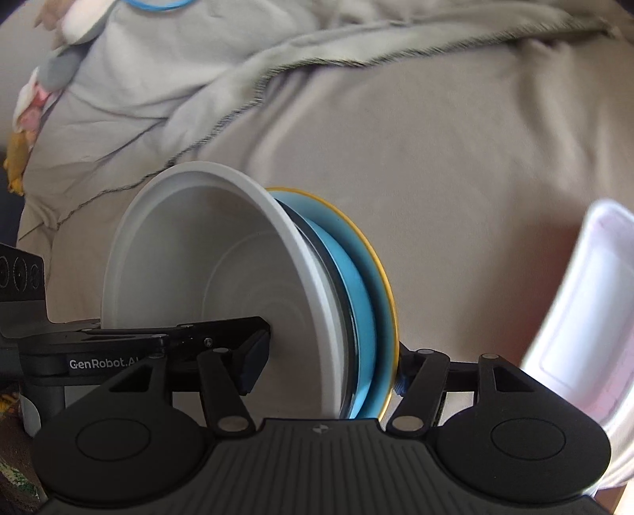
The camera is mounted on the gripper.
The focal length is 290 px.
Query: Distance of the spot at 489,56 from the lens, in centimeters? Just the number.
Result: 24.8
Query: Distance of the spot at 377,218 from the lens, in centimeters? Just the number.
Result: 28.8
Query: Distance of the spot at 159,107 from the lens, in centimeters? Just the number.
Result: 49.3
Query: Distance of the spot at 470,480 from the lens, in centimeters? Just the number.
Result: 3.8
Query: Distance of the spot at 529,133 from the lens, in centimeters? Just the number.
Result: 22.0
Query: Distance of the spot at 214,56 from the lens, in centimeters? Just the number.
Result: 40.0
